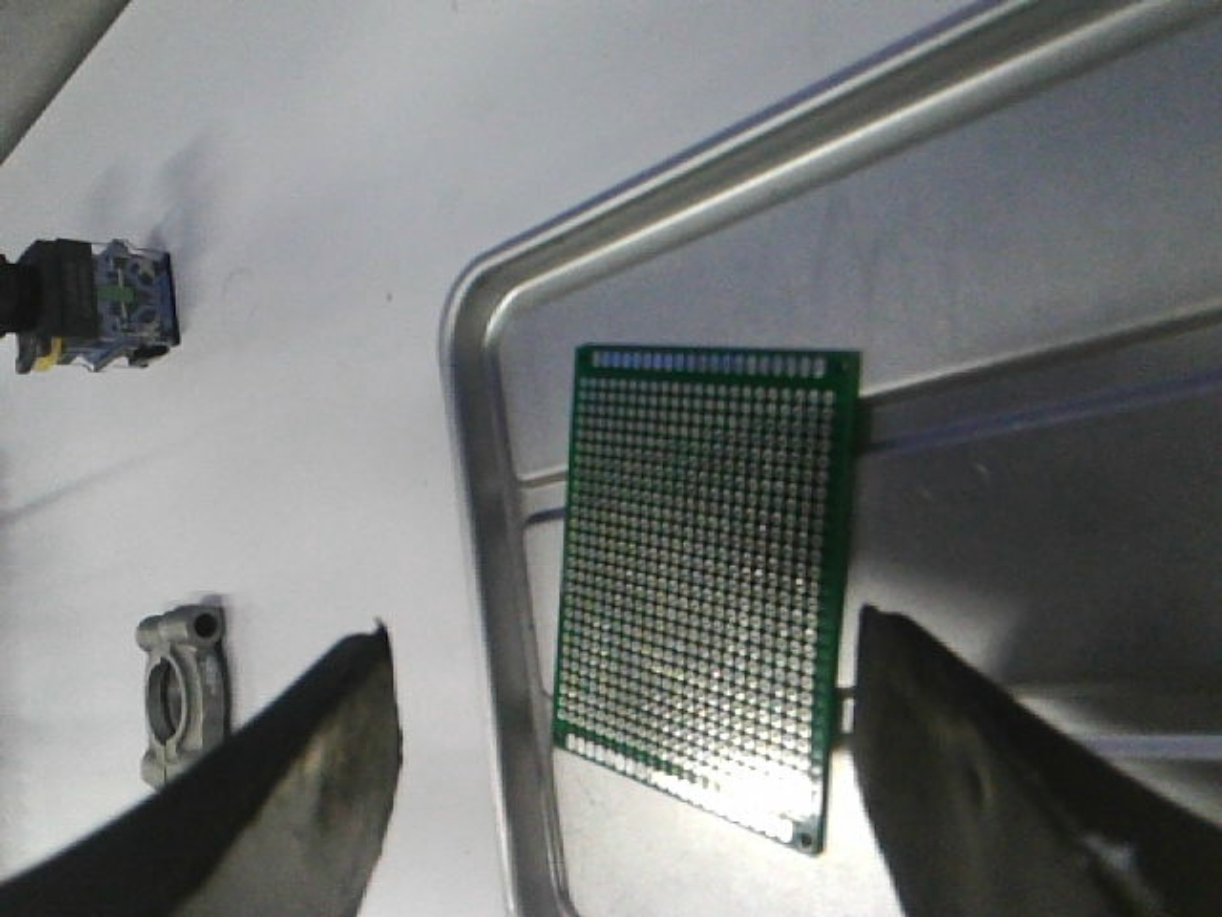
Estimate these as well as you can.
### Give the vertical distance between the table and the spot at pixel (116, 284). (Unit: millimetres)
Relative to the table, the height of the spot at pixel (116, 284) is 18 millimeters.

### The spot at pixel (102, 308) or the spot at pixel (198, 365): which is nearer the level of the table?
Of the spot at pixel (102, 308) and the spot at pixel (198, 365), the spot at pixel (198, 365) is lower.

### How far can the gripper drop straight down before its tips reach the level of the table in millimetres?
The tool tip's height over the table is 47 millimeters.

